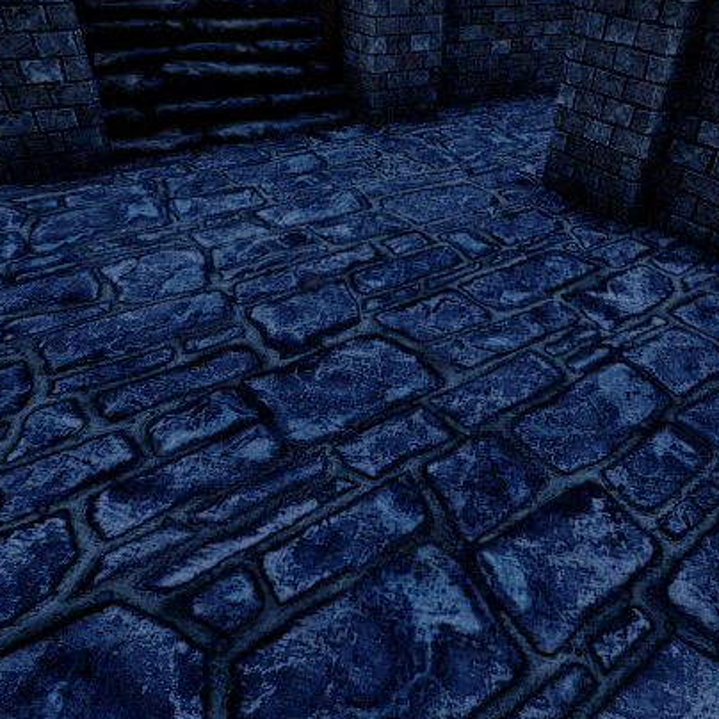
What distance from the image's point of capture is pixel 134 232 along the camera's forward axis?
14.4 ft

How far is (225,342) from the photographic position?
3.35 meters

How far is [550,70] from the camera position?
769cm

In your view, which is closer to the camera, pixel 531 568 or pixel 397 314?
pixel 531 568

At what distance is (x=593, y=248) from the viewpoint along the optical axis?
419cm

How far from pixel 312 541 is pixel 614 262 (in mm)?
3043

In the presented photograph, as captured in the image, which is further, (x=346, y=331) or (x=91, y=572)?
(x=346, y=331)

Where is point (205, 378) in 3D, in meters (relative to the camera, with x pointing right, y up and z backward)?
(-0.78, -0.08, -3.12)

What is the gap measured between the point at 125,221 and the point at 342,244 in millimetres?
1678

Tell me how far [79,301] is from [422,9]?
4760 millimetres

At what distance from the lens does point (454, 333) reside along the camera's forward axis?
338 cm

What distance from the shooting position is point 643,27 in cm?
375

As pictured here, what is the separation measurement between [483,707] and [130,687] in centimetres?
112

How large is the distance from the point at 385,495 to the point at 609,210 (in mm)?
3432

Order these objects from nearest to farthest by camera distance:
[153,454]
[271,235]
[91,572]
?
[91,572]
[153,454]
[271,235]

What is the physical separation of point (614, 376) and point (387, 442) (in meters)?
1.36

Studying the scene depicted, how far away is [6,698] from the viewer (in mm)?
1990

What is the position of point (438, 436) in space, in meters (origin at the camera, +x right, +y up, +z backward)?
(0.40, -0.36, -2.75)

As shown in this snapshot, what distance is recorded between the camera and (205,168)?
538 centimetres

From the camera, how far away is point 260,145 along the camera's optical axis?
232 inches

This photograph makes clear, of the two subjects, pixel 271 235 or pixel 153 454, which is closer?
pixel 153 454

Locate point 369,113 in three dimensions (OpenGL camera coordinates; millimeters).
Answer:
(140, 2833, -6363)

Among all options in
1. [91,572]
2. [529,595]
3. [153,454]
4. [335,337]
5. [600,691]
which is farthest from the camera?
[335,337]
